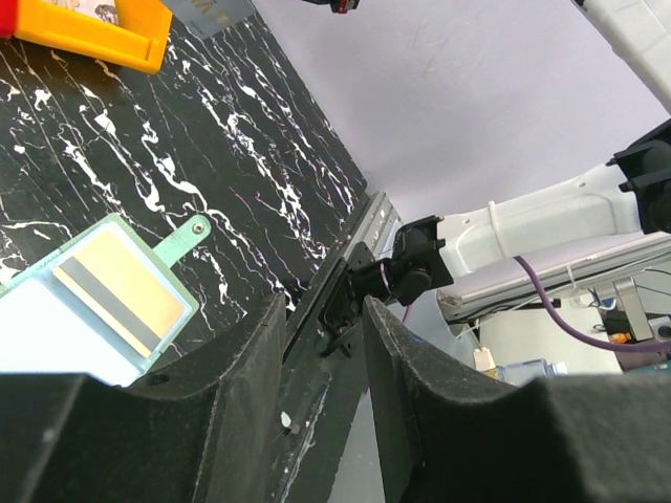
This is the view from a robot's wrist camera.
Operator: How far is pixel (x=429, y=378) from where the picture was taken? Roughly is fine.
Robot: It's roughly 73 mm from the lens.
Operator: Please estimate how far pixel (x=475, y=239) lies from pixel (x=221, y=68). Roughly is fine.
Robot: Close to 378 mm.
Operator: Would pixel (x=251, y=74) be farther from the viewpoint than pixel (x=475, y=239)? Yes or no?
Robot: Yes.
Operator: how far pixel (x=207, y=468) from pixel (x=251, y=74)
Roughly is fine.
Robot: It's about 591 mm.
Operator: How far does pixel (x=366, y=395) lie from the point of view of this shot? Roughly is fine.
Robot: It's 513 mm away.
